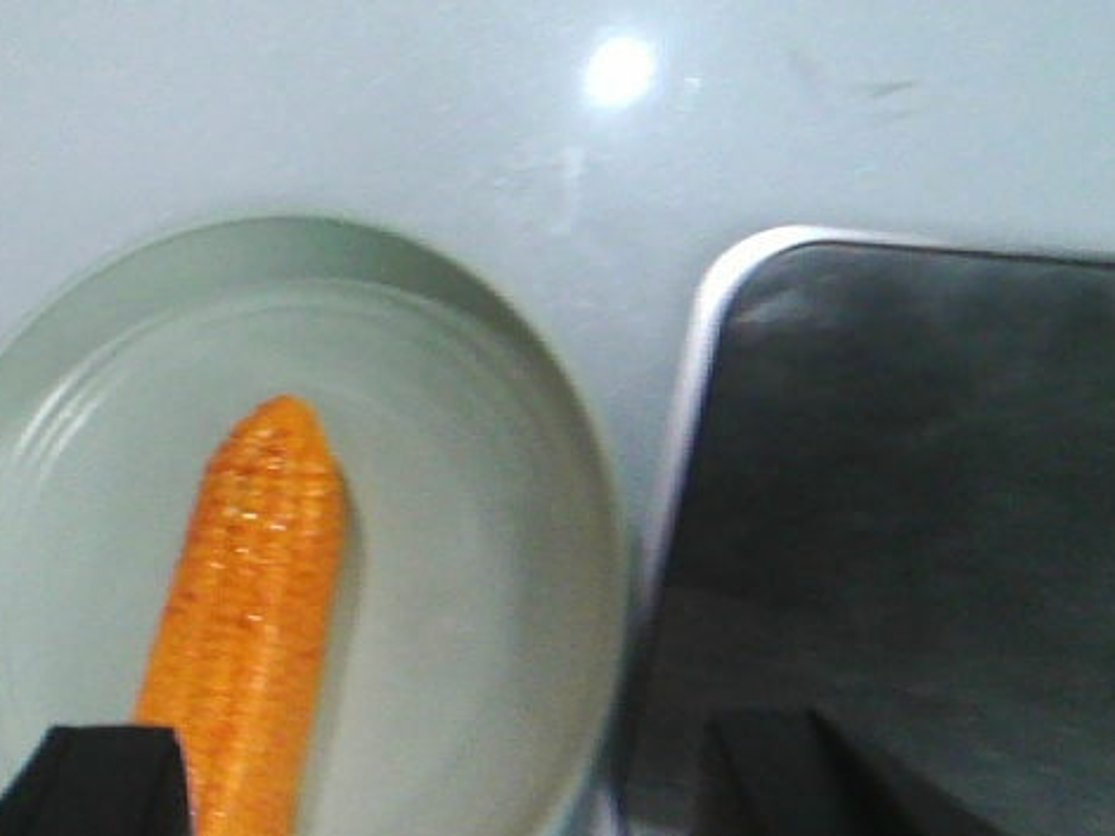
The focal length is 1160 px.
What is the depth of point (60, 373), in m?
0.320
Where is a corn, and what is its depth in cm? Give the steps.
Location: (233, 676)
Endpoints: (149, 667), (317, 696)
Apparent size = √((317 - 149)² + (696 - 667)²) = 170 px
True size ≈ 4.0 cm
Depth = focal length × true size / apparent size = 1160 × 4.0 / 170 = 27.3 cm
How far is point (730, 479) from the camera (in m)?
0.246
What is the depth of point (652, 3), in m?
0.305
